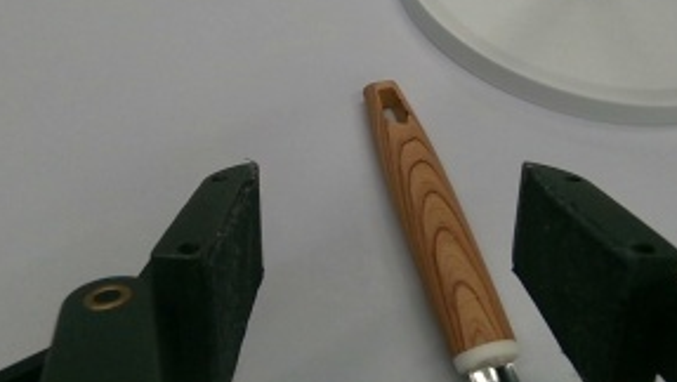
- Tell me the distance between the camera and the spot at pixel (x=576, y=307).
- approx. 83 millimeters
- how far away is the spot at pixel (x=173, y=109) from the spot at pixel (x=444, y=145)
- approx. 116 millimeters
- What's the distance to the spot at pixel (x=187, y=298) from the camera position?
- approx. 72 millimeters
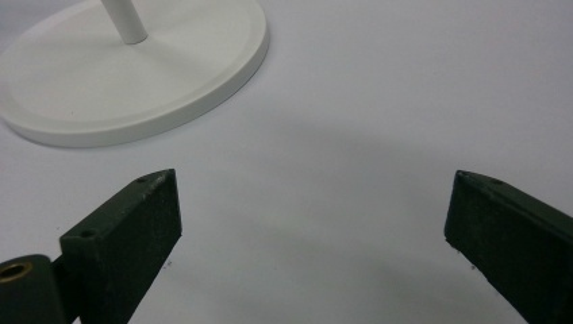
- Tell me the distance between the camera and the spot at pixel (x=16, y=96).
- approx. 192 millimeters
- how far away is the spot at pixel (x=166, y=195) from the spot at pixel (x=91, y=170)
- approx. 106 millimeters
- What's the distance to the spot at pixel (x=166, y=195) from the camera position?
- approx. 81 millimeters
